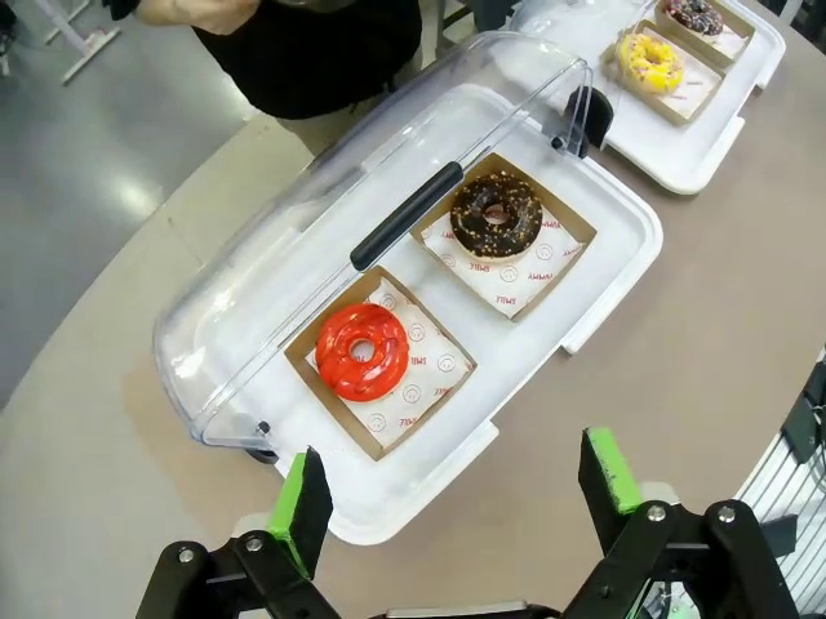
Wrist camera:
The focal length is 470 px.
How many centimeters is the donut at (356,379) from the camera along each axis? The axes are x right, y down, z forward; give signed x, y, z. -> (-5.0, 6.0, 42.7)
